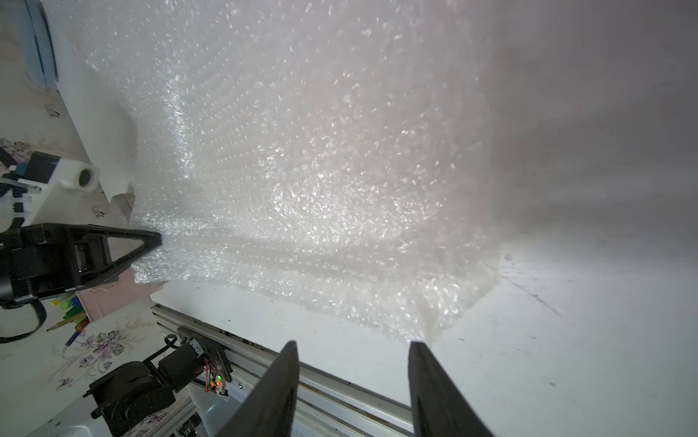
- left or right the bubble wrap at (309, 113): left
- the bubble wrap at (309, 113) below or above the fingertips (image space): above
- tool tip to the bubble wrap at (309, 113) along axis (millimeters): 113
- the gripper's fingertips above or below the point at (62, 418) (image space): above
